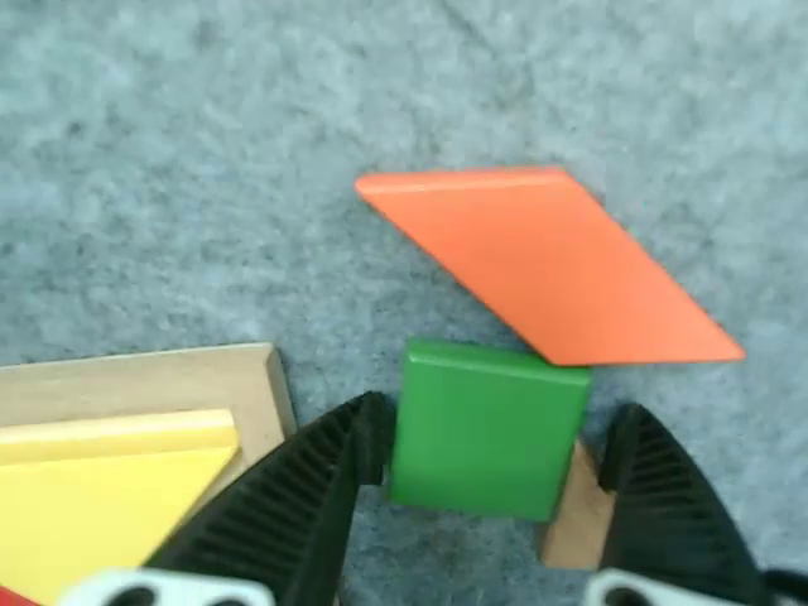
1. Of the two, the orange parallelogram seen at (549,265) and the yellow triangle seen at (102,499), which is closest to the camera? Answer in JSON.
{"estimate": "orange parallelogram"}
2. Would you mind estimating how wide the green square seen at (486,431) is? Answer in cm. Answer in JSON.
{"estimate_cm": 3.5}
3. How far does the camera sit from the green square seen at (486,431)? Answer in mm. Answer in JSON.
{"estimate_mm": 110}
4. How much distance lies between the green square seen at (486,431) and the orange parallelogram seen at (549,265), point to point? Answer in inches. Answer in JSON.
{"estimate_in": 1.4}
